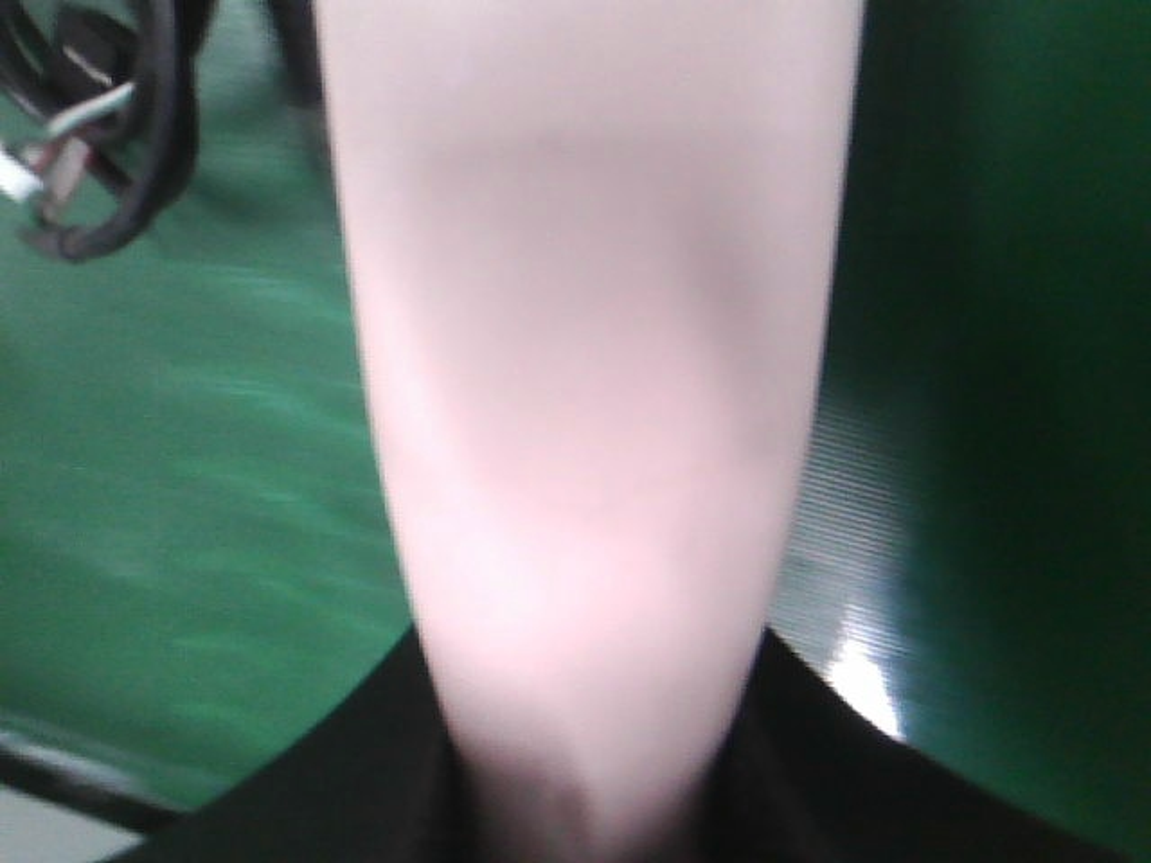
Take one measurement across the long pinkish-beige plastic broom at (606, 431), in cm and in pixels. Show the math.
Real size ≈ 4.2 cm
Edges: (374, 431), (810, 431)
Size in pixels = 810 - 374 = 436 px
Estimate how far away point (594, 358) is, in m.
0.075
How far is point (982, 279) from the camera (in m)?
0.122
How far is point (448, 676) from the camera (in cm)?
8.4
